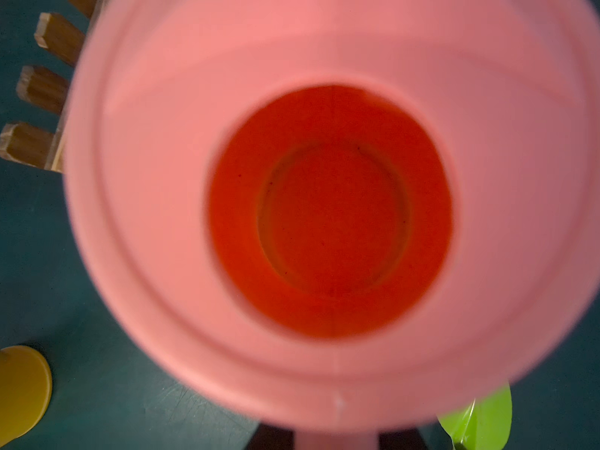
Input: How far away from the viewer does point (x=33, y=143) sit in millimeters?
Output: approx. 178 mm
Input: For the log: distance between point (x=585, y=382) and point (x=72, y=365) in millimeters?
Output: approx. 601 mm
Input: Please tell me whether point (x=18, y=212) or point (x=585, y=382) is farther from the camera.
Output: point (x=18, y=212)
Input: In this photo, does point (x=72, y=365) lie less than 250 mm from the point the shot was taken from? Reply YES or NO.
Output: NO
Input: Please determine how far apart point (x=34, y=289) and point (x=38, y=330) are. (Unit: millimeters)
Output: approx. 48 mm
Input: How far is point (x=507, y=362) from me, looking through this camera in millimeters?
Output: approx. 71 mm
